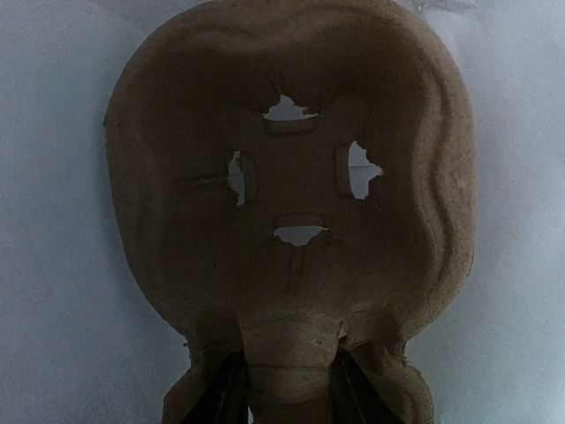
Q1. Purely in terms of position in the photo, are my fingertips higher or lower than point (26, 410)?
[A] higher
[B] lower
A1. [A]

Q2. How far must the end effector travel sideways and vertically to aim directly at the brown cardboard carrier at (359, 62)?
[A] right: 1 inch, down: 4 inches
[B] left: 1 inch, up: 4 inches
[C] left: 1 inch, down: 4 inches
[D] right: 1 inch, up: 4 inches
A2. [D]

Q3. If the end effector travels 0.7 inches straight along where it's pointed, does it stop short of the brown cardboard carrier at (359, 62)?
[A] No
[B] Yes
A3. [B]

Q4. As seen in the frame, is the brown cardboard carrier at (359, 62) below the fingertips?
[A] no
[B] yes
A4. [A]

